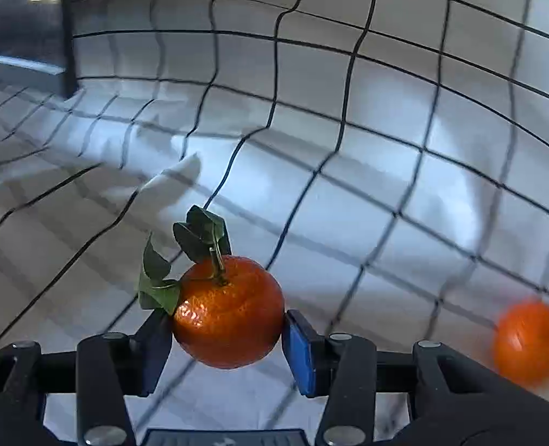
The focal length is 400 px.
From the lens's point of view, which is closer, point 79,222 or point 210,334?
point 210,334

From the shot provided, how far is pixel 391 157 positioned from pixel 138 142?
0.162 meters

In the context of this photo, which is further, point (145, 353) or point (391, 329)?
point (391, 329)

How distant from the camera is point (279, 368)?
0.178 meters

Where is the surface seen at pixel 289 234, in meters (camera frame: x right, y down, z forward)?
(0.008, 0.006, 0.215)

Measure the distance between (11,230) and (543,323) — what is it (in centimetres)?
28.0

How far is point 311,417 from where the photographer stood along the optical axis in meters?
0.160

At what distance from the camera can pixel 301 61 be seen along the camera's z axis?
21.4 cm

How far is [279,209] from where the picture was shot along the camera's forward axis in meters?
0.213

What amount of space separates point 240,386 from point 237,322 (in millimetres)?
68

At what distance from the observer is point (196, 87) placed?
9.88 inches

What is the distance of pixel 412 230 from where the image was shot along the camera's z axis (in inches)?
7.58

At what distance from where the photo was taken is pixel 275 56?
22.1 cm

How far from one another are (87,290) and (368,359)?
0.169 metres

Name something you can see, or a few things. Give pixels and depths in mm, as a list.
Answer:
- checked cloth [383, 159]: 205 mm
- leafy tangerine [229, 312]: 118 mm

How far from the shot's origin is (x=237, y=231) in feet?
0.732

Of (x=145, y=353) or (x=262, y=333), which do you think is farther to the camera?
(x=262, y=333)

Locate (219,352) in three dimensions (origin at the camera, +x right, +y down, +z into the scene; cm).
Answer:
(-1.6, 4.0, 11.8)
